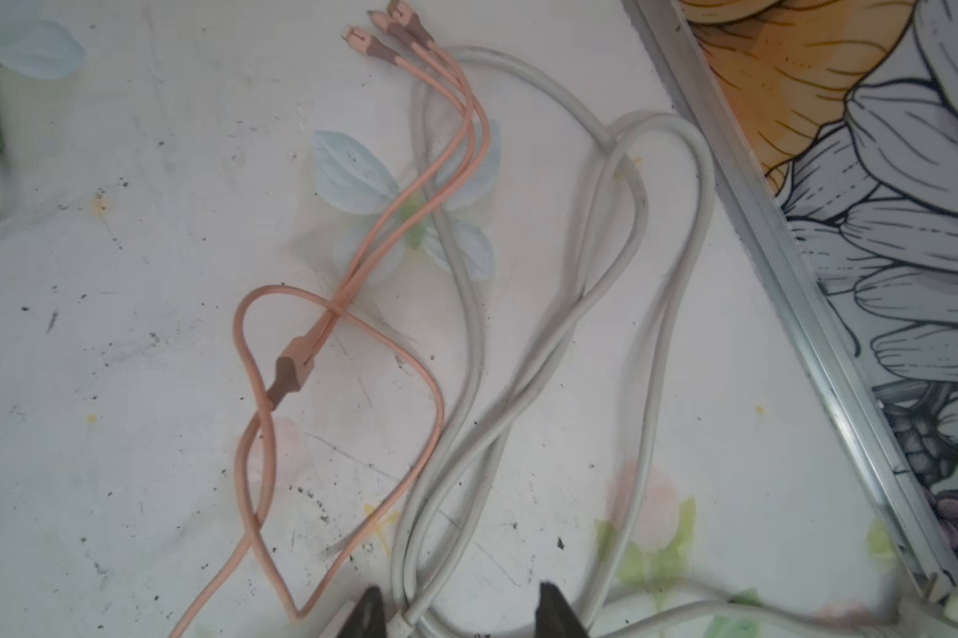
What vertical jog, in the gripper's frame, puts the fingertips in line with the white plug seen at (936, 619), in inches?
4.5 down

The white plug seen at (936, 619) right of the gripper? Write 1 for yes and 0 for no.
1

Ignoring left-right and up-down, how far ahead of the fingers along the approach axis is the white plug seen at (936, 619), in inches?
2.8

